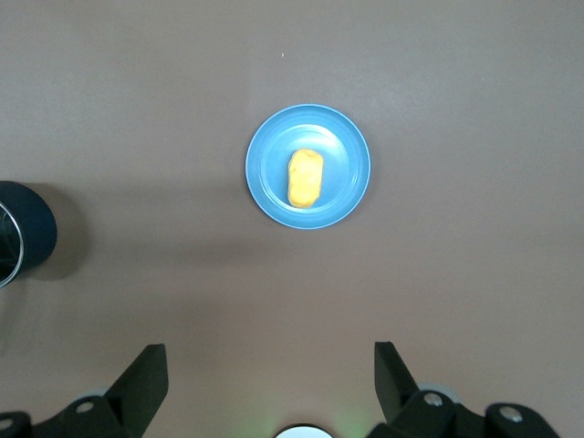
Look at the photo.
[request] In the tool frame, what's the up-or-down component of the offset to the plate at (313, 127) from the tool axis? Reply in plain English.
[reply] A correction of 16.0 centimeters up.
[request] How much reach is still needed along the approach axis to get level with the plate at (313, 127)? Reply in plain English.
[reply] 41.8 centimeters.
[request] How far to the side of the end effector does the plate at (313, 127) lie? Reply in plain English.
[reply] Maybe 4.6 centimeters to the right.
